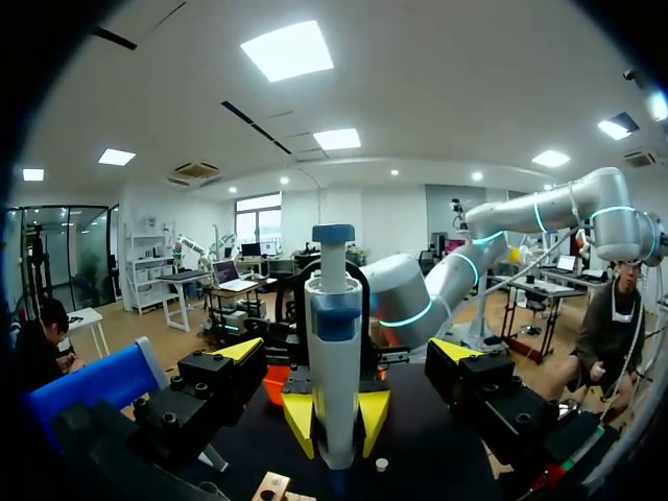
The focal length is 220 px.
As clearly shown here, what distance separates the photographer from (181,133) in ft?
6.00

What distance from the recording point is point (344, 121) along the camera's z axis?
2360 millimetres

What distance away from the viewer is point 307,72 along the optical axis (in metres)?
1.35

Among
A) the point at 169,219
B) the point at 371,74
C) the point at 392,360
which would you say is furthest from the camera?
the point at 169,219

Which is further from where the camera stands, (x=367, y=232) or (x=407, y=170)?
(x=367, y=232)

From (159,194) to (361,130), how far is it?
4.28 m

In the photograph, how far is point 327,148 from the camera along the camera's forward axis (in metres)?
3.10

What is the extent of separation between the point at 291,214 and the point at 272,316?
301.2 centimetres

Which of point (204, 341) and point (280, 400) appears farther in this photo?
point (204, 341)

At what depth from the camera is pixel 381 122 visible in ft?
7.76

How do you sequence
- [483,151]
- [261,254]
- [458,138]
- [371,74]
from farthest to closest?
1. [261,254]
2. [483,151]
3. [458,138]
4. [371,74]

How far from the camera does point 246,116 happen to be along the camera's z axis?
1937mm

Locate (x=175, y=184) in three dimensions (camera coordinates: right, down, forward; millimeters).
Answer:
(-3381, -1538, 3291)

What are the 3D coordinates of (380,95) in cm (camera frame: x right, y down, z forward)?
(36.4, -168.3, 177.4)

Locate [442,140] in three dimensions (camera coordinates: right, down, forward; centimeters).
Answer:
(144.3, -178.7, 270.8)

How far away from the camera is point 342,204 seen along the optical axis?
515.6 cm

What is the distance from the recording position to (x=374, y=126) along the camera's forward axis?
249.4 centimetres

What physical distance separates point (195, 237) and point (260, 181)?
87.34 inches

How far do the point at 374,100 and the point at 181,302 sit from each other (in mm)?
3390

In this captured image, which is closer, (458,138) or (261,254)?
(458,138)

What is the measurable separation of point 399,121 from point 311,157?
173.8 centimetres

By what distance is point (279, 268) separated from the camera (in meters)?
5.34

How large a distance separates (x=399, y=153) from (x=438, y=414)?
3795 mm
